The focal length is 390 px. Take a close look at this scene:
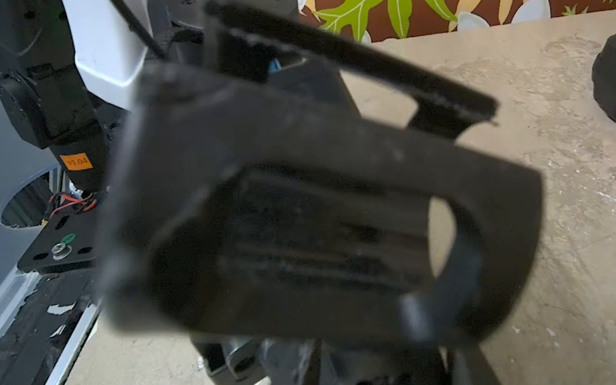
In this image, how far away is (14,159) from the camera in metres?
0.501

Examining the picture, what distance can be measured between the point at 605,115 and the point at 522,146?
0.105 meters

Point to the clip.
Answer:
[318, 205]

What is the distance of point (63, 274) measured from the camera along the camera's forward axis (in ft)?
1.166

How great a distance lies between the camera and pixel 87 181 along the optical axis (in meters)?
0.391

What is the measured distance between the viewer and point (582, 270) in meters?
0.246

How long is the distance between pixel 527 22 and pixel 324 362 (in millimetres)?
666

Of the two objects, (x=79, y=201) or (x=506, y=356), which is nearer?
(x=506, y=356)

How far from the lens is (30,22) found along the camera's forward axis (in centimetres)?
27.7

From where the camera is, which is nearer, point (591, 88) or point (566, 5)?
point (591, 88)

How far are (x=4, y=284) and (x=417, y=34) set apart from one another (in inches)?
22.81

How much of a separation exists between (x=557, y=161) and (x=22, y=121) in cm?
44.4

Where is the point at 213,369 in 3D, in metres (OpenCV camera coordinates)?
(-0.033, 0.061, 0.166)

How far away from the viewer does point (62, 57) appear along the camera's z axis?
0.987 feet

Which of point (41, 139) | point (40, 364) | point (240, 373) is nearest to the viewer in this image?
point (240, 373)

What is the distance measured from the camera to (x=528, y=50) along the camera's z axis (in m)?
0.469

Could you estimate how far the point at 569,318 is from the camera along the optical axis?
0.228 meters

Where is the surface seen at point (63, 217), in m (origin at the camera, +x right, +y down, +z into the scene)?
(-0.207, 0.016, 0.389)
